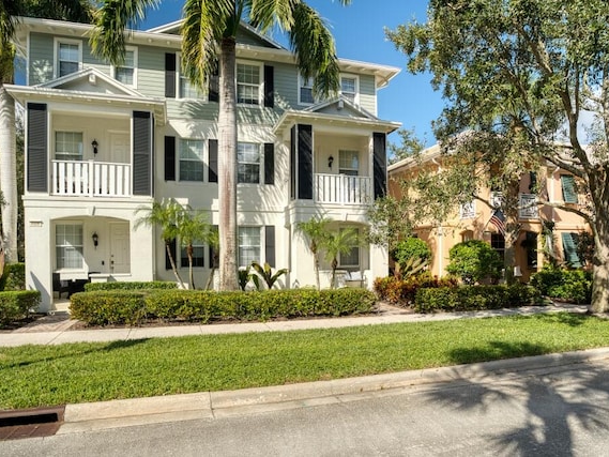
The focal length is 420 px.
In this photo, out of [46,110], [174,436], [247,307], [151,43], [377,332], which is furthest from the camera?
[151,43]

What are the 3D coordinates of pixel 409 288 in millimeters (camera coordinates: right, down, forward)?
(3122, 1782, 12489)

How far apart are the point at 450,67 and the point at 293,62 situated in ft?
25.3

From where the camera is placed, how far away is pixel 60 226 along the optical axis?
14.4 m

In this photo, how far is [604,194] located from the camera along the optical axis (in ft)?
34.1

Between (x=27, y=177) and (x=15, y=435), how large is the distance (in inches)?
391

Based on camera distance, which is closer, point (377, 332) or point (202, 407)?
point (202, 407)

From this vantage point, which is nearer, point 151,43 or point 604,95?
point 604,95

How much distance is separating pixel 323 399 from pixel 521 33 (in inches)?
332

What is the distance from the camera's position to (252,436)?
4406mm

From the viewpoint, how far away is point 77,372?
19.7ft

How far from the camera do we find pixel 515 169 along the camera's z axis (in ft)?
29.6

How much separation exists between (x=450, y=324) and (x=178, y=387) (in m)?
6.52

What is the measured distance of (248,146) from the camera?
15.7 meters

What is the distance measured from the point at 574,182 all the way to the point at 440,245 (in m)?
6.18

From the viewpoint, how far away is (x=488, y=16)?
8.59 m

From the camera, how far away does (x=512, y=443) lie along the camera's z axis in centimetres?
415

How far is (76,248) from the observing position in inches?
571

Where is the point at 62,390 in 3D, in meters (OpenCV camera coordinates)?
(-3.01, 2.01, 5.32)

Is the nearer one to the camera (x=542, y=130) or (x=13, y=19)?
(x=542, y=130)

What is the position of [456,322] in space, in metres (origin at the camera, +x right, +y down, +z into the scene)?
(3.60, 2.23, 9.92)

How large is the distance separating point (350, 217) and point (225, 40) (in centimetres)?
703

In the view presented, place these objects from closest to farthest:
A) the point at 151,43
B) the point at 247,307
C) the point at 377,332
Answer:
the point at 377,332
the point at 247,307
the point at 151,43
